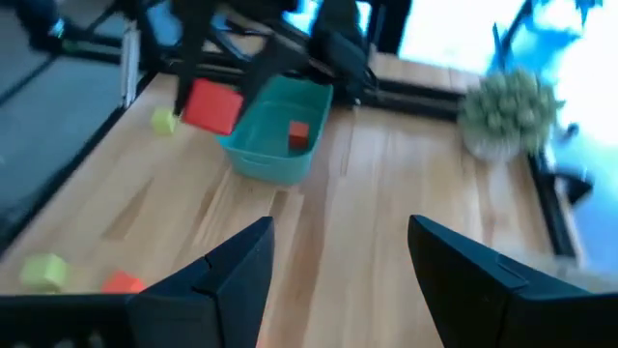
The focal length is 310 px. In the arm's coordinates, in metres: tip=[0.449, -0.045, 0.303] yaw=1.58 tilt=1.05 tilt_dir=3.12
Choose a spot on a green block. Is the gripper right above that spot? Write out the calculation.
Green block: pixel (43, 271)
Going straight down, the gripper lands: below the image
Offset right in the image ≈ -0.311 m
Offset up in the image ≈ 0.084 m
Image right, in the arm's axes = (cos(yaw), sin(yaw)) = (cos(1.58), sin(1.58)) = (-0.009, 1.000)
Image up, in the arm's axes = (-sin(yaw), cos(yaw)) = (-1.000, -0.009)
Move = offset right × image right + offset up × image up = -0.311 × (-0.009, 1.000) + 0.084 × (-1.000, -0.009) = (-0.081, -0.312) m
New position = tip + move = (0.449, -0.045) + (-0.081, -0.312) = (0.368, -0.357) m
Distance to move = √((-0.081)² + (-0.312)²) = 0.322 m
Lined up (within 0.02 m)? 0.322 ≥ 0.02, so no
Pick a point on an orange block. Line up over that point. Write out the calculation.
Orange block: pixel (121, 284)
Going straight down, the gripper lands: below the image
Offset right in the image ≈ -0.226 m
Offset up in the image ≈ 0.077 m
Image right, in the arm's axes = (cos(yaw), sin(yaw)) = (cos(1.58), sin(1.58)) = (-0.009, 1.000)
Image up, in the arm's axes = (-sin(yaw), cos(yaw)) = (-1.000, -0.009)
Move = offset right × image right + offset up × image up = -0.226 × (-0.009, 1.000) + 0.077 × (-1.000, -0.009) = (-0.075, -0.227) m
New position = tip + move = (0.449, -0.045) + (-0.075, -0.227) = (0.374, -0.272) m
Distance to move = √((-0.075)² + (-0.227)²) = 0.239 m
Lined up already (within 0.02 m)? 0.239 ≥ 0.02, so no
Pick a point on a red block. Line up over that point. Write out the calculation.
Red block: pixel (213, 102)
Going straight down, the gripper lands: below the image
Offset right in the image ≈ -0.079 m
Offset up in the image ≈ 0.118 m
Image right, in the arm's axes = (cos(yaw), sin(yaw)) = (cos(1.58), sin(1.58)) = (-0.009, 1.000)
Image up, in the arm's axes = (-sin(yaw), cos(yaw)) = (-1.000, -0.009)
Move = offset right × image right + offset up × image up = -0.079 × (-0.009, 1.000) + 0.118 × (-1.000, -0.009) = (-0.117, -0.080) m
New position = tip + move = (0.449, -0.045) + (-0.117, -0.080) = (0.332, -0.125) m
Distance to move = √((-0.117)² + (-0.080)²) = 0.142 m
Lined up already (within 0.02 m)? 0.142 ≥ 0.02, so no
